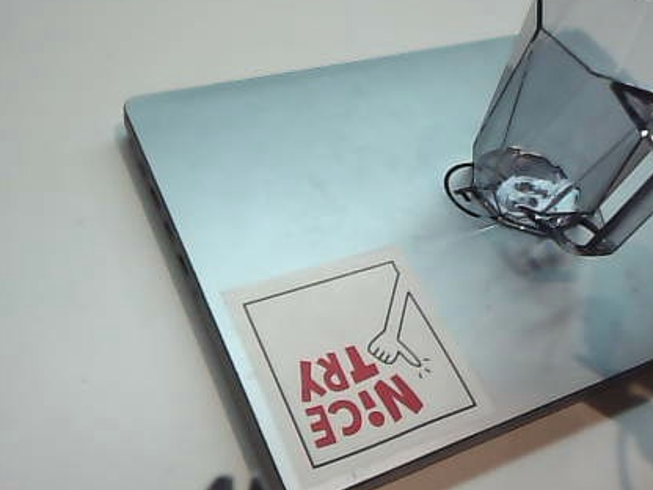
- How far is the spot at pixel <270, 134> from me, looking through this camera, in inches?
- About 14.8 inches.
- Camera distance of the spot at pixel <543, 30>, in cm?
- 29.0 centimeters, roughly.
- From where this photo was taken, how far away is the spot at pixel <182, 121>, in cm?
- I'd estimate 36.8 centimeters.
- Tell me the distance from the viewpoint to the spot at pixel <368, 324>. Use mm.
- Its depth is about 316 millimeters.
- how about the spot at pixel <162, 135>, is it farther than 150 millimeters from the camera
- yes
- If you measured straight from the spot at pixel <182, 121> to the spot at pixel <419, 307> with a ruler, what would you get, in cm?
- It comes to 15.5 centimeters.
